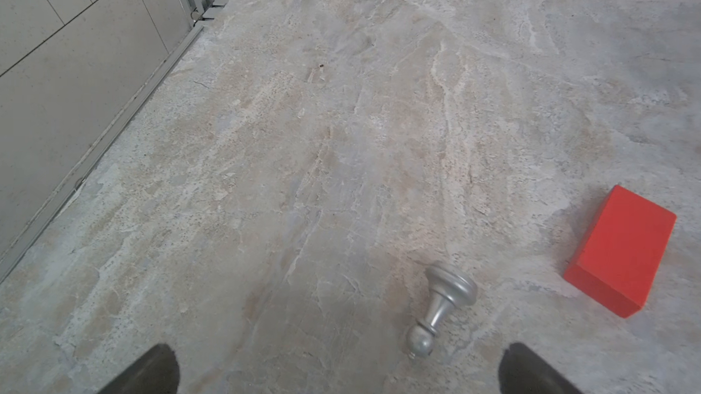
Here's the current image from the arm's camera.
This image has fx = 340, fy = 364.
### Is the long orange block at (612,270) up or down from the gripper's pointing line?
Down

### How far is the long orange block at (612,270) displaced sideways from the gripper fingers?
Right: 12.3 centimeters

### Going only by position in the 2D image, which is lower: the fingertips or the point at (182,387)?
The point at (182,387)

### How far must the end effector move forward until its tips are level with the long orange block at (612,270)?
5.4 centimeters

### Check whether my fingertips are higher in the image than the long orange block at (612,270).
No

